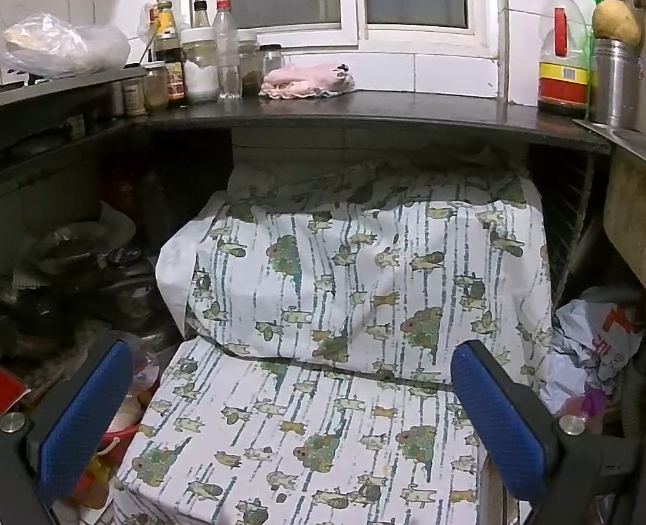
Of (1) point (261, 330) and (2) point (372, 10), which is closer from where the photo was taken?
(1) point (261, 330)

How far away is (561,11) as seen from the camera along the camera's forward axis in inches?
20.00

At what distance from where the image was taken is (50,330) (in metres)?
0.636

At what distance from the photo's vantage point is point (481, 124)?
0.458m

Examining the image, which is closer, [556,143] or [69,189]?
[556,143]

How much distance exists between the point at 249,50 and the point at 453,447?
0.941 meters

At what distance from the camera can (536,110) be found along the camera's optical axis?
2.071 ft

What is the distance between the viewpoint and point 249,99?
28.61 inches

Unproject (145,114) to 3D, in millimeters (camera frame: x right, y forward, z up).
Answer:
(-347, 658, 288)

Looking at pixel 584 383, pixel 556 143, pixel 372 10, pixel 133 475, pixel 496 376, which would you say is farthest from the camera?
pixel 372 10

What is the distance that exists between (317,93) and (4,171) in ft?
1.868

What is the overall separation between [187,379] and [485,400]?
0.671 metres

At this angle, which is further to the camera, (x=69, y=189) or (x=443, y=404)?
(x=69, y=189)

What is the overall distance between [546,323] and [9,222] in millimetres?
1159

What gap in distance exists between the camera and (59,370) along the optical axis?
2.123ft

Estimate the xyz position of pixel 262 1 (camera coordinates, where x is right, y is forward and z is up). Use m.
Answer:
(-0.149, 0.849, 0.695)

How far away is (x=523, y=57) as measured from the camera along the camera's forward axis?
647mm

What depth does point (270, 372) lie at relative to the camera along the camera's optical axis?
70.6 cm

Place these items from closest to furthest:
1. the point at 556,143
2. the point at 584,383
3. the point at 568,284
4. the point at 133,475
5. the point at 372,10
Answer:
1. the point at 556,143
2. the point at 133,475
3. the point at 584,383
4. the point at 568,284
5. the point at 372,10

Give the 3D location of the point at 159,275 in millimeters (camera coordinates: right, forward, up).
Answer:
(-299, 662, -27)

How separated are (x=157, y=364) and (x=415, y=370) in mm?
549

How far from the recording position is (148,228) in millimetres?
793

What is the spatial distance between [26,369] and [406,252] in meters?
0.766
